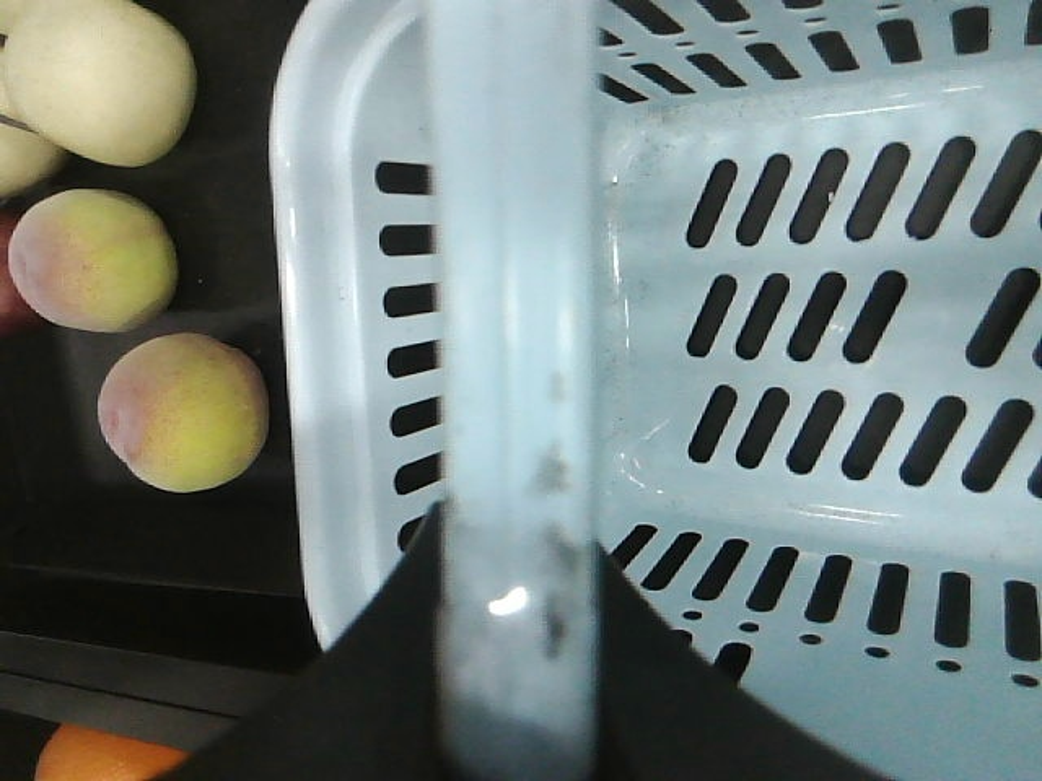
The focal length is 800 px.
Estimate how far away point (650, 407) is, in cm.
31.6
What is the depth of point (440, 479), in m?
0.238
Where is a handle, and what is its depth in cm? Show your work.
Pixel: (505, 244)
Opposite edges: (444, 391), (592, 388)
Span in the image = sqrt((592 - 444)**2 + (391 - 388)**2) = 148 px
True span ~ 1.3 cm
Distance from the camera = focal length * true span / span in the image = 800 * 1.3 / 148 = 7.0 cm
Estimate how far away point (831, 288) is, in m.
0.278
